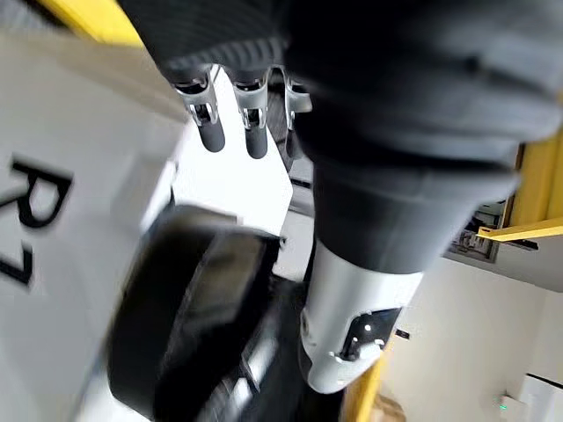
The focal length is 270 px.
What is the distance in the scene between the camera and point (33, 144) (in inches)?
6.34

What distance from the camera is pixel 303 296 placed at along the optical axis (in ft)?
0.457

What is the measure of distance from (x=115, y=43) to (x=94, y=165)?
8.4 centimetres

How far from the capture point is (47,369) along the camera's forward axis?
133mm

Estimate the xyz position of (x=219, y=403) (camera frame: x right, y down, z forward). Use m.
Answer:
(-0.035, 0.091, 0.129)

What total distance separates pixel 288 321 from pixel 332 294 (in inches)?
2.61

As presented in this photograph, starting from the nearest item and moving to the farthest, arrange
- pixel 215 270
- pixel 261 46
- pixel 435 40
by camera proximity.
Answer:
pixel 435 40, pixel 261 46, pixel 215 270

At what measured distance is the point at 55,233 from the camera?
0.482ft

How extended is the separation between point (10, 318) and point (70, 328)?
0.040 meters

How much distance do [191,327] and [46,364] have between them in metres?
0.082

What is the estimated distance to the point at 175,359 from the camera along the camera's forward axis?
12.3 centimetres

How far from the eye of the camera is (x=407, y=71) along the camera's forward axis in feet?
0.152

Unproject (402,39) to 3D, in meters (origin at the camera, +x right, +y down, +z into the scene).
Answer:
(0.019, -0.030, 0.045)

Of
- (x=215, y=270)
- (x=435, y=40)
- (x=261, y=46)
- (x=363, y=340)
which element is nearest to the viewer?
(x=435, y=40)

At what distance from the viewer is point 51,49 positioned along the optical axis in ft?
0.574

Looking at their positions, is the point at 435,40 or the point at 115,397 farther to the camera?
the point at 115,397

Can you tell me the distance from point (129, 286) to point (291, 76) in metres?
0.126

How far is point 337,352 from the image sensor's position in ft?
0.310

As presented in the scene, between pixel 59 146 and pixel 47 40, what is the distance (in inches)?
3.40

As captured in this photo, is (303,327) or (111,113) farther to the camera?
(111,113)

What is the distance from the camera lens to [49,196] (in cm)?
15.2

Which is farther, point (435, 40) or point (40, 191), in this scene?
point (40, 191)

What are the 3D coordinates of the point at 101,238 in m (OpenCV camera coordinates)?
(-0.102, 0.011, 0.142)
